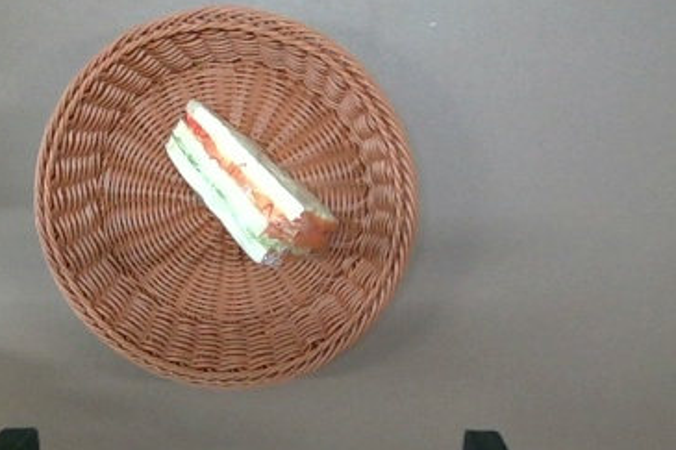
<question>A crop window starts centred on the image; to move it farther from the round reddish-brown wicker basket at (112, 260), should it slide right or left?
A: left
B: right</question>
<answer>B</answer>
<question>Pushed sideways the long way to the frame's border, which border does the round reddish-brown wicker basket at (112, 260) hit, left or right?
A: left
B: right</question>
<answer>B</answer>
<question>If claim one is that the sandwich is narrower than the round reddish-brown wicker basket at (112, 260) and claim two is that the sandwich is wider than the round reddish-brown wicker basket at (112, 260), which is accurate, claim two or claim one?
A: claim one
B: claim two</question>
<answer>A</answer>
